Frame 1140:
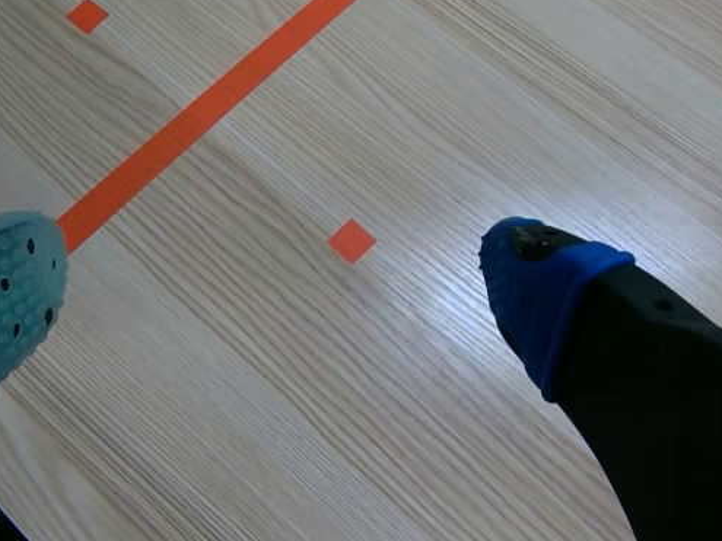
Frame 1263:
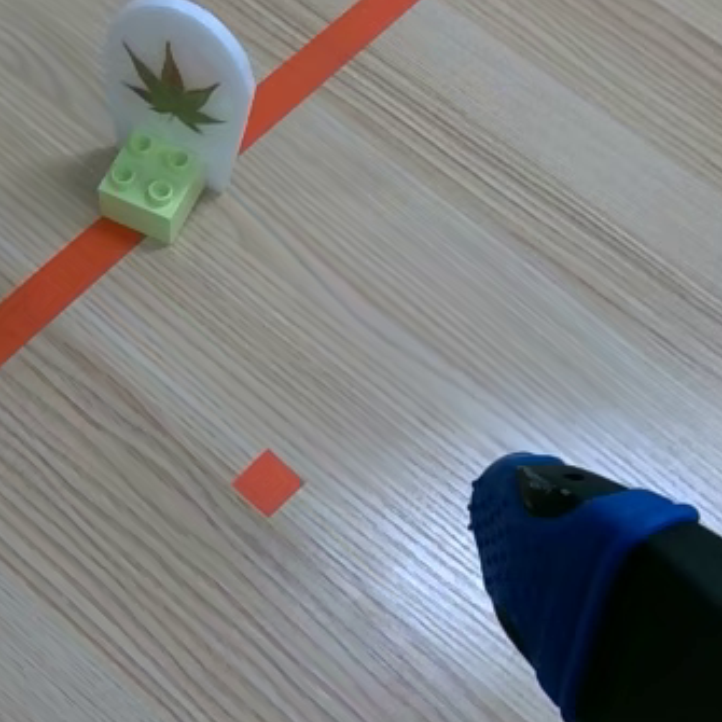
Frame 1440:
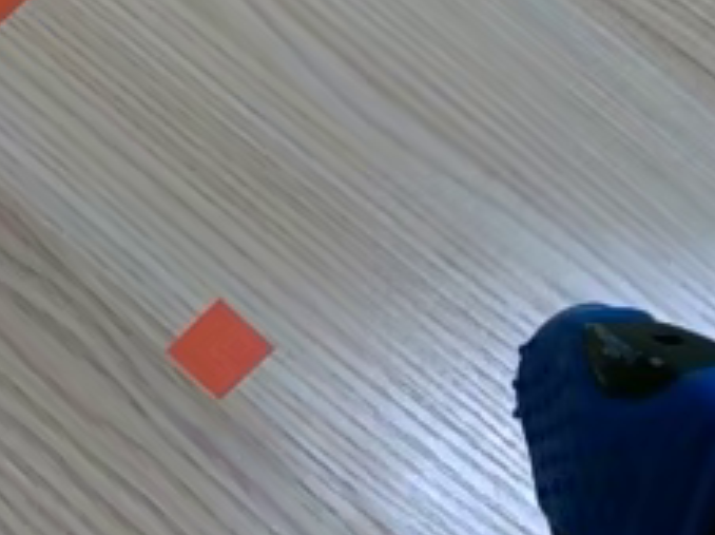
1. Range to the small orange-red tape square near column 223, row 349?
Estimated at 315 mm.
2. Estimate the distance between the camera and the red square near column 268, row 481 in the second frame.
Somewhere near 316 mm.
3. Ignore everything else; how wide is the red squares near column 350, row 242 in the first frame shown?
20 mm wide.
